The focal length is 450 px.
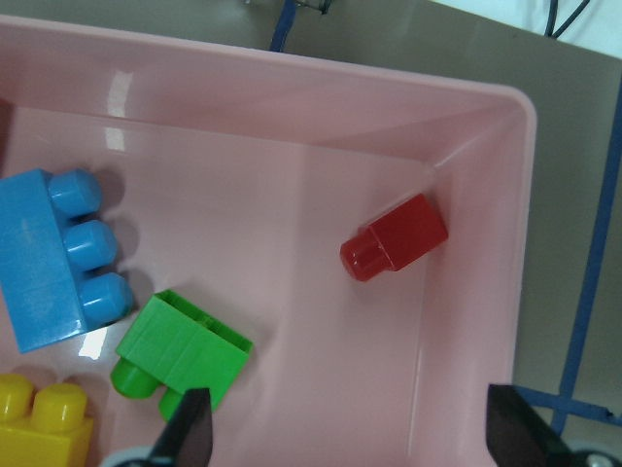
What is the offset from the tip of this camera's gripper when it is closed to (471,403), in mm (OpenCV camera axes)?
(65, 24, 59)

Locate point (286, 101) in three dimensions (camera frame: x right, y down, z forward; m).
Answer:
(-0.013, -0.066, 0.227)

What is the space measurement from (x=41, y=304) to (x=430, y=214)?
0.23 m

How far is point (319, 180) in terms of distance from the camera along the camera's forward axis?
0.960 feet

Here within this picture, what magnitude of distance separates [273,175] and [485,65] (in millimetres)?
163

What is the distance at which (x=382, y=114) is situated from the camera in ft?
0.75

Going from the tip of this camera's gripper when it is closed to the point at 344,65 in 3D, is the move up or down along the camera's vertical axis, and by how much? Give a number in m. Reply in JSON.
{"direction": "up", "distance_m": 0.128}

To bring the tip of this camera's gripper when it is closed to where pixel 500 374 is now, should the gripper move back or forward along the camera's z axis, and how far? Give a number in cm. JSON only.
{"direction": "forward", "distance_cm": 3.7}

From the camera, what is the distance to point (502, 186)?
21.2 cm

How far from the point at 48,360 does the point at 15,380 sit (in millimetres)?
20

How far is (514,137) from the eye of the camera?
8.08 inches

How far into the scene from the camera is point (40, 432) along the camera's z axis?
247mm

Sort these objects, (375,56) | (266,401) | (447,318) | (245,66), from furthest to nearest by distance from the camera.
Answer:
(375,56)
(266,401)
(447,318)
(245,66)

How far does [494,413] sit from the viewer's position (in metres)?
0.14

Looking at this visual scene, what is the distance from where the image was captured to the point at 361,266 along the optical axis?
26.8 cm

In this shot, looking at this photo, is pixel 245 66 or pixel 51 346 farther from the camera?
pixel 51 346

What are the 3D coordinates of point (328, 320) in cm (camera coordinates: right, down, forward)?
(0.9, 5.5, 28.7)

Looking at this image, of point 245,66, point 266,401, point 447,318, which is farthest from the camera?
point 266,401

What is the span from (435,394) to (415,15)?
24.5cm

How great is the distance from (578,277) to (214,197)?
0.808 ft

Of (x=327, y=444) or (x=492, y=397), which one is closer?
(x=492, y=397)

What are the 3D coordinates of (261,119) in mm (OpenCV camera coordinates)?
(-29, -65, 257)

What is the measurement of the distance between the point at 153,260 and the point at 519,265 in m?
0.21

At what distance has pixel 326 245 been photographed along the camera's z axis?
11.42 inches

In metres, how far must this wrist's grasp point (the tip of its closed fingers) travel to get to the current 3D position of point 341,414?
0.14

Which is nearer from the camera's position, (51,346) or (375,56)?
(51,346)

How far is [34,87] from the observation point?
247 millimetres
